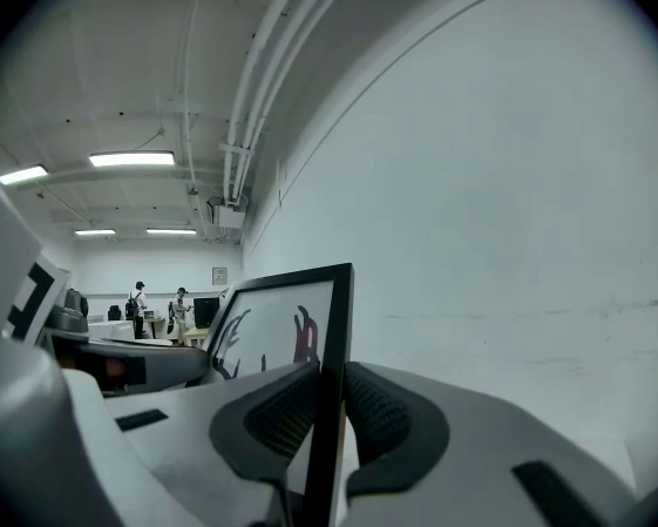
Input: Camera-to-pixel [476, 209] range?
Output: Approx. 35.1 centimeters.
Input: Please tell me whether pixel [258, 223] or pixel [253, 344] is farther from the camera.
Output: Pixel [258, 223].
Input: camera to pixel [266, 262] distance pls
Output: Approx. 221.9 centimeters.
